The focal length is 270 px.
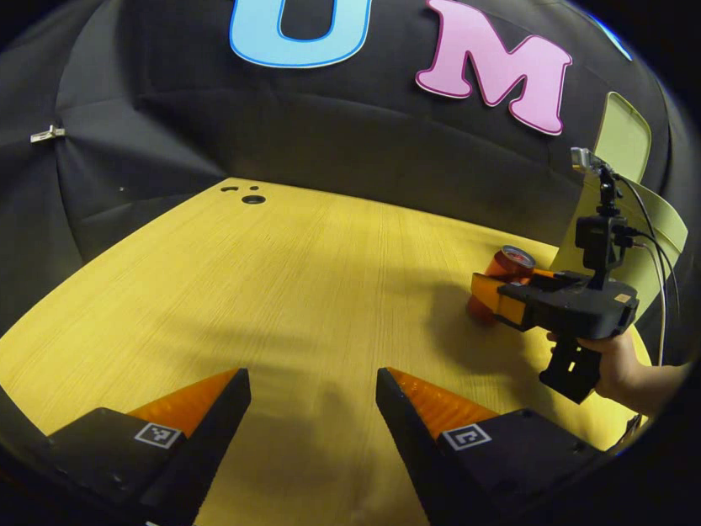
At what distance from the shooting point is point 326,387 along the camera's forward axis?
231 mm

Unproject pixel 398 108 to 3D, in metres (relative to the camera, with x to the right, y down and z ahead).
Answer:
(0.110, -0.352, 0.463)

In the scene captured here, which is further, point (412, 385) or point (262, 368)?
point (262, 368)

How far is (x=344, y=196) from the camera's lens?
2.186 feet

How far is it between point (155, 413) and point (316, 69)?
611 millimetres

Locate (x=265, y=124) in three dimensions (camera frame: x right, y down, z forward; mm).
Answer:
(-178, -352, 505)

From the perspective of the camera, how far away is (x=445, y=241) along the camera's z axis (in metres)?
0.548

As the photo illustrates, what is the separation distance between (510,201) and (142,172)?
93.6cm

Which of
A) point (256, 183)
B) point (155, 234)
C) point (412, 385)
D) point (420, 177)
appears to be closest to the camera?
point (412, 385)

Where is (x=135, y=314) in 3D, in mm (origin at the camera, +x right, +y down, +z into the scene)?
(-246, 72, 236)

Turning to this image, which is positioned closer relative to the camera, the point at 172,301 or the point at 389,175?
the point at 172,301

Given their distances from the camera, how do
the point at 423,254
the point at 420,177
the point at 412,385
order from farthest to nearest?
the point at 420,177 > the point at 423,254 > the point at 412,385

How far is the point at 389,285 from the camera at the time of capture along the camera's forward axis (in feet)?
1.282

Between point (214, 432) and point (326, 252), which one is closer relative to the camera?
point (214, 432)

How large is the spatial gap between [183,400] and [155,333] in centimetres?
18.5

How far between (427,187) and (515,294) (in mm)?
427

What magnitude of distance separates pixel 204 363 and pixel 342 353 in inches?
5.60

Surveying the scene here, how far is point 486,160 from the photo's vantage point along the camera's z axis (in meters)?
0.514

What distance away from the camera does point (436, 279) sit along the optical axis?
426 mm

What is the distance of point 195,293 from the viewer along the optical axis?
292mm

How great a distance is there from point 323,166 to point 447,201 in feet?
1.017

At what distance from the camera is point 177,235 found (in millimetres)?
391

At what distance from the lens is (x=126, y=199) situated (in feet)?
1.644
